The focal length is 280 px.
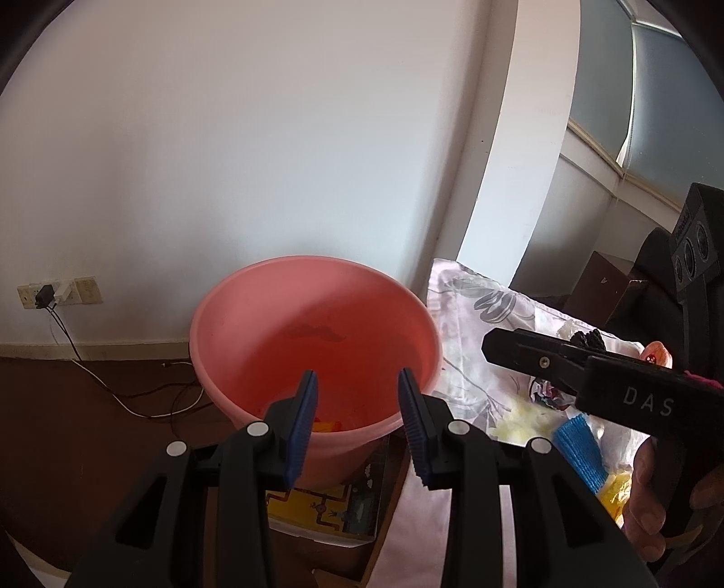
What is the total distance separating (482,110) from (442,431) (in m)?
0.720

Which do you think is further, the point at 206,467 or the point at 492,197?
the point at 492,197

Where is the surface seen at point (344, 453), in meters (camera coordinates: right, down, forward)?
(-0.012, 0.109, 0.188)

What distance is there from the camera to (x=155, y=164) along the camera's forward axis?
0.421 m

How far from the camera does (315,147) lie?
1.725 feet

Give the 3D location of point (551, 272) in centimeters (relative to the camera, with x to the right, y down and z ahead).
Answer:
(105.0, -18.9, 126.6)

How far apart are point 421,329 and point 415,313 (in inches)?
0.76

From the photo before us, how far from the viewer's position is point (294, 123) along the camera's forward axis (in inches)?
18.87

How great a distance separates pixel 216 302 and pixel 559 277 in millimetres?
1691

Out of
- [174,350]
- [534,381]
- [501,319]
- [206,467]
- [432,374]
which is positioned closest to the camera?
[206,467]

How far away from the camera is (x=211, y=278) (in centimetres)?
64.2

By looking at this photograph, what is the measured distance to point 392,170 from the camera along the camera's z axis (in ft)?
1.998

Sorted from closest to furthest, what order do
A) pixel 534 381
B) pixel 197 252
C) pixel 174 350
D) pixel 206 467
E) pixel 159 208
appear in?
pixel 206 467 → pixel 534 381 → pixel 159 208 → pixel 197 252 → pixel 174 350

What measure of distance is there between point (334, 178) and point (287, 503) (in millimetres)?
626

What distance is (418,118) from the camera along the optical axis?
53.5 centimetres

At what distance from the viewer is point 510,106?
44.6 cm

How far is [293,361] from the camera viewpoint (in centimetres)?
38.6

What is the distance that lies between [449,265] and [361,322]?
173mm

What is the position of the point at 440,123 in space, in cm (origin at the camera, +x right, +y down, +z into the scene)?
(19.7, -44.8, 55.3)

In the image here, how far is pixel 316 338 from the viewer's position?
38.3 centimetres

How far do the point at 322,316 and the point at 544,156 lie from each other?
0.716 metres

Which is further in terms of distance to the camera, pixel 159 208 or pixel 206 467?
pixel 159 208

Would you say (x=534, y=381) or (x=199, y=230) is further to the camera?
(x=199, y=230)
